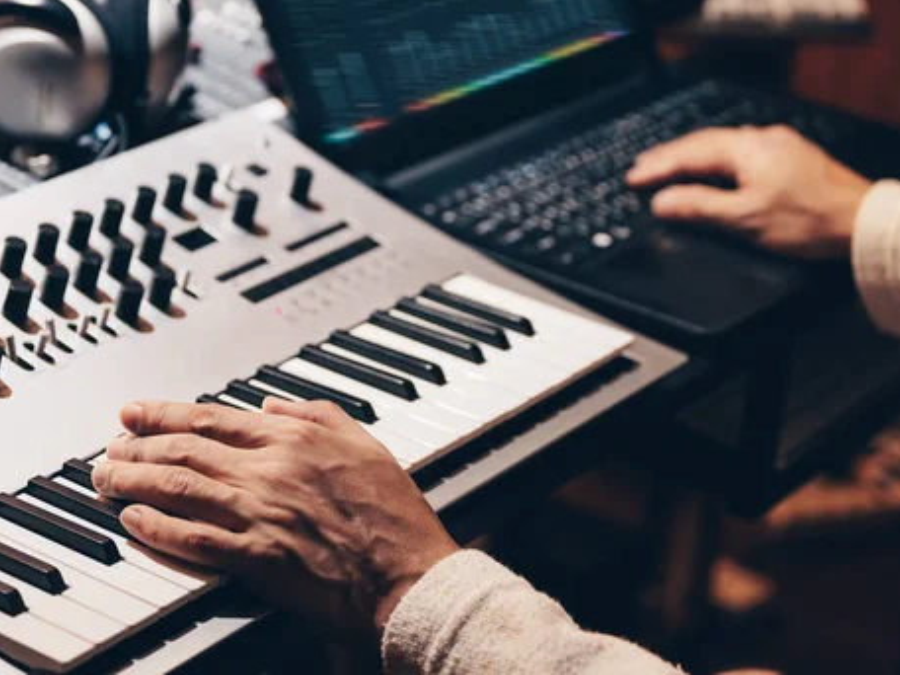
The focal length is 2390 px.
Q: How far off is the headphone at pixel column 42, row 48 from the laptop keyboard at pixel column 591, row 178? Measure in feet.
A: About 1.2 ft.
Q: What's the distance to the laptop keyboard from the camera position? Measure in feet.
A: Close to 4.8 ft.
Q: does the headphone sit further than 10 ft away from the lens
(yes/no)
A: no
